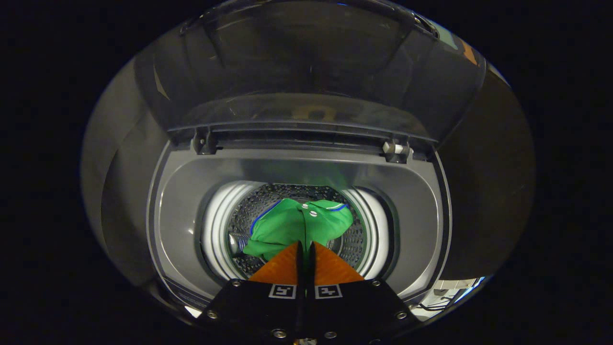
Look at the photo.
pixel of the perforated steel drum - (357, 239)
